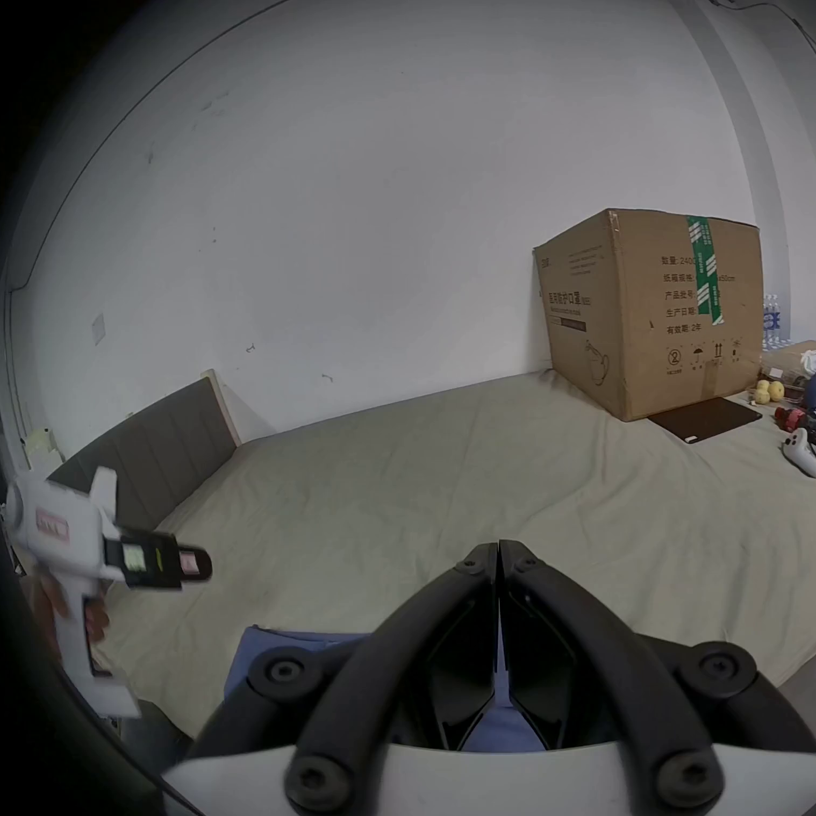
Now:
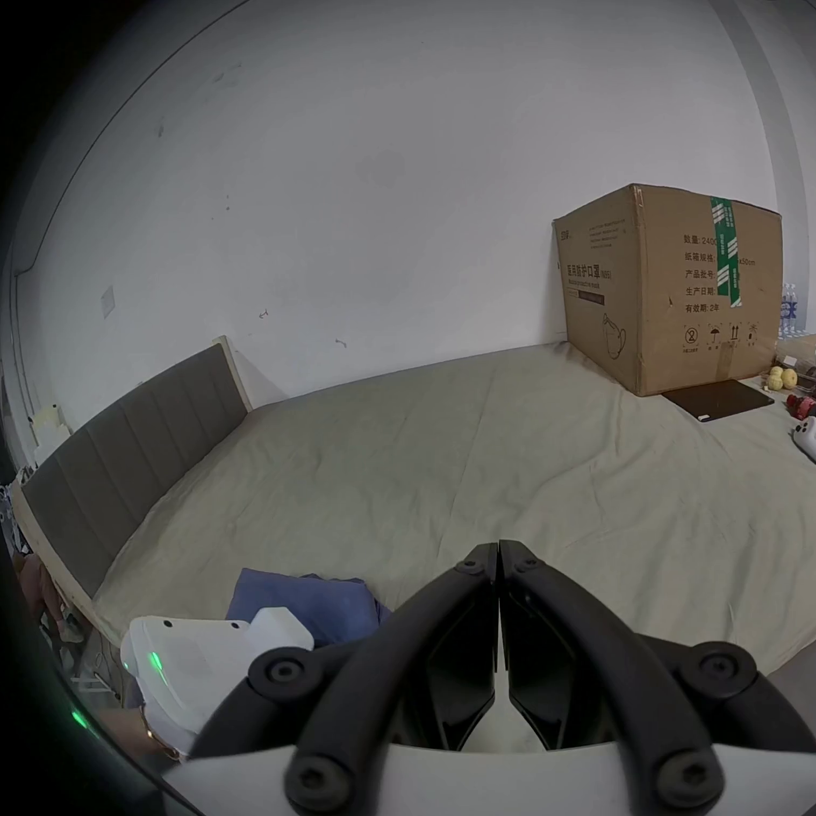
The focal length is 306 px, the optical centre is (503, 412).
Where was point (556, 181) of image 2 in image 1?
[535, 210]
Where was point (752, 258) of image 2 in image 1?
[731, 274]
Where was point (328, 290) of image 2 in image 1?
[314, 325]
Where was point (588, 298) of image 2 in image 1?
[570, 325]
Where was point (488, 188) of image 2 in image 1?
[469, 219]
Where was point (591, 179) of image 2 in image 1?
[569, 206]
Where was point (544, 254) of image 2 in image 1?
[525, 283]
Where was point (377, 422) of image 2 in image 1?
[363, 458]
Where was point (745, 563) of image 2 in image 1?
[739, 585]
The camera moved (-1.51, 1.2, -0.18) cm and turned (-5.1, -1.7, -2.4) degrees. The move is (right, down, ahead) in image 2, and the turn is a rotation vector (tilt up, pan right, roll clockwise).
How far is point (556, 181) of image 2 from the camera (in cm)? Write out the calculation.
Same point in image 1: (535, 210)
Lens distortion: too large to triangulate
Depth by eye ≈ 95.2 cm
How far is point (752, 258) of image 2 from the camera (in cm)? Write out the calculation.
Same point in image 1: (731, 274)
Lens distortion: too large to triangulate
Depth by eye ≈ 55.9 cm
